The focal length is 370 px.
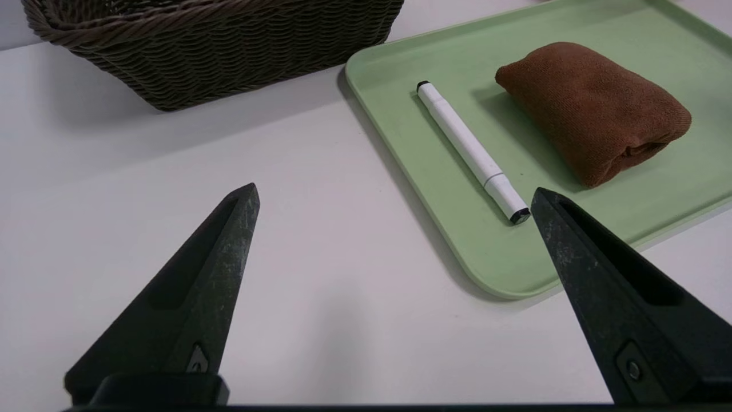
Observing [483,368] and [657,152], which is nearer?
[483,368]

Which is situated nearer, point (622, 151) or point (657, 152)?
point (622, 151)

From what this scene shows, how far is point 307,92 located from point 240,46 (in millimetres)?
73

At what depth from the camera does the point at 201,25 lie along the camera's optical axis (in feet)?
0.823

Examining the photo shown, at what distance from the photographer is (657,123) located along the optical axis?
0.824 feet

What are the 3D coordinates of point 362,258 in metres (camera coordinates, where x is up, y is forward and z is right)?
(-0.034, 0.251, -0.002)

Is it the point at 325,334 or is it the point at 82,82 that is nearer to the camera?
the point at 325,334

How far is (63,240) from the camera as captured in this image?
0.258m

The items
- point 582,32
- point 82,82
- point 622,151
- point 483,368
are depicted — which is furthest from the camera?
point 582,32

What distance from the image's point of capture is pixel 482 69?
0.355 meters

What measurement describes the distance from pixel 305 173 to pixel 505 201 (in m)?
0.151

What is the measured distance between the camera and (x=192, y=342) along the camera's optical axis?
0.073m

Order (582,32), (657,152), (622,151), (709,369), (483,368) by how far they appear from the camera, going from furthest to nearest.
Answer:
1. (582,32)
2. (657,152)
3. (622,151)
4. (483,368)
5. (709,369)

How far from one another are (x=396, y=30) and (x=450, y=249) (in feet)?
0.865

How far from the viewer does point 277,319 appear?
0.229 metres

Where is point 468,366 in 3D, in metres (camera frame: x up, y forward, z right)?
(-0.092, 0.214, 0.060)

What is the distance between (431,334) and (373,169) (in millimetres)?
132

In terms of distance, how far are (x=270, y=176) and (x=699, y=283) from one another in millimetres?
308

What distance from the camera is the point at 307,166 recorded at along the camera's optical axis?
0.295 m

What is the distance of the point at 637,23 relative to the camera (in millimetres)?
397

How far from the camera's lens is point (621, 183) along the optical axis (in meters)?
0.282

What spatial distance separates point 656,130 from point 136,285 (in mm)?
368

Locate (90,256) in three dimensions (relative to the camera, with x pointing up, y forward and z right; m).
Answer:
(-0.033, 0.251, -0.189)
